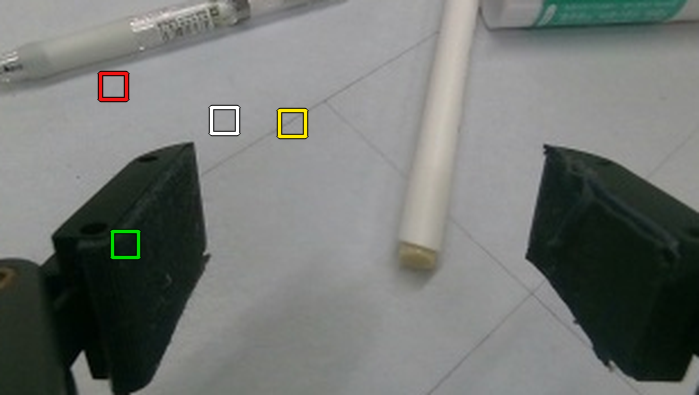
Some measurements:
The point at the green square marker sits seven centimetres from the camera.
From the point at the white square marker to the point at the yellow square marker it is two centimetres.
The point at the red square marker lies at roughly seventeen centimetres from the camera.
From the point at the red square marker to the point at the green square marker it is twelve centimetres.
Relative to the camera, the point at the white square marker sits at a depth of seventeen centimetres.
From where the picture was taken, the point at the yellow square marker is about seventeen centimetres away.
